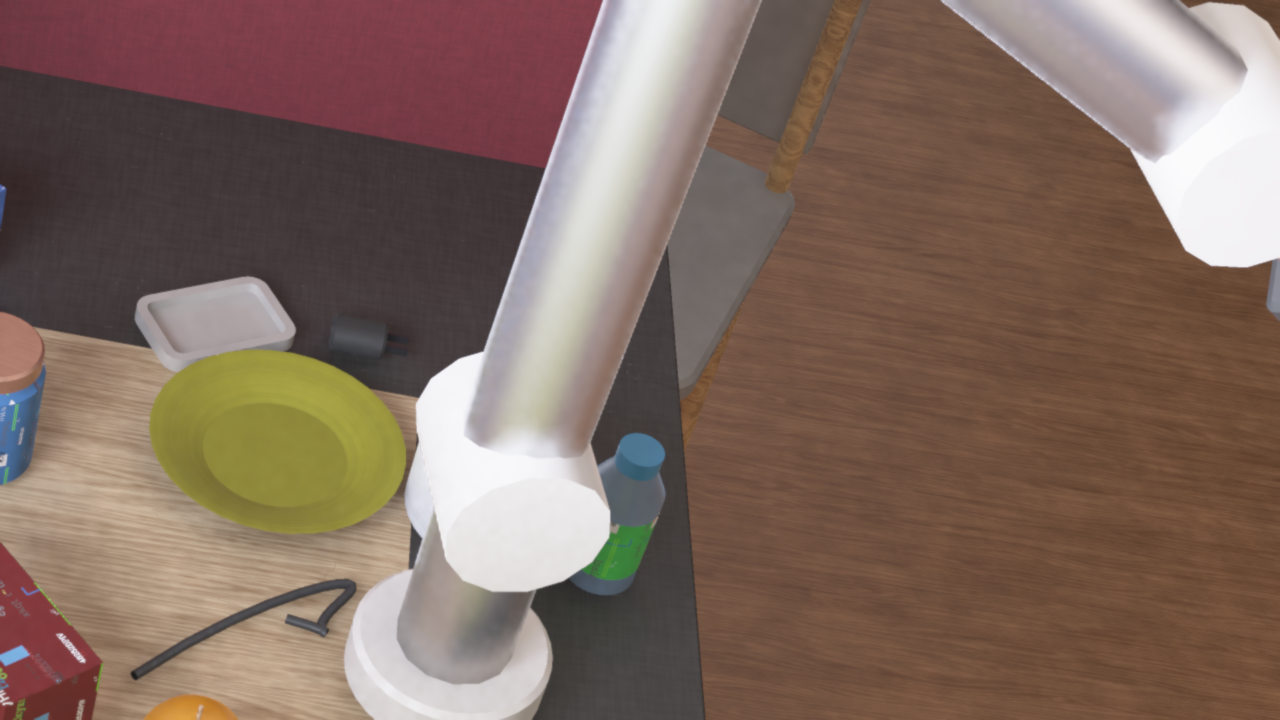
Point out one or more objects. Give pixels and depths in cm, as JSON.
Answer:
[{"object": "tray", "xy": [213, 321], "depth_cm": 180.6}, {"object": "plate", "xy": [277, 441], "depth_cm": 173.6}]

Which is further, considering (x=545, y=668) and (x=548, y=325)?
(x=545, y=668)

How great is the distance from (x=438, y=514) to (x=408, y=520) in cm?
23.9

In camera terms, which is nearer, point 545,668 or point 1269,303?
point 1269,303

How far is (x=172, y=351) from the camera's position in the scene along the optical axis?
1.761 metres

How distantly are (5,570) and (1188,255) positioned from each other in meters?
2.687

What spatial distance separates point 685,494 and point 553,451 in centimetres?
36.7

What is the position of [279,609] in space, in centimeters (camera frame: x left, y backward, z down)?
(22.5, -163.4, 15.6)

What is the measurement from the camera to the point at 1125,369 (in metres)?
3.641

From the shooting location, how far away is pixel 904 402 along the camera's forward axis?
136.11 inches

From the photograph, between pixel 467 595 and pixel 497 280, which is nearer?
pixel 467 595

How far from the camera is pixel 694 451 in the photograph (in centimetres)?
327.5

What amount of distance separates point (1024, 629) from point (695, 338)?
2.405 ft

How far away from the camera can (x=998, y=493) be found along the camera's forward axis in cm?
337.3

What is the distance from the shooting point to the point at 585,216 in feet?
4.419

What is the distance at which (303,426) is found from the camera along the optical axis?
175.3 cm

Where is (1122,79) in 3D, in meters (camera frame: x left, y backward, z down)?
(-0.241, -1.305, -0.140)

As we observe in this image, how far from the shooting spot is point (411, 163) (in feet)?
6.562
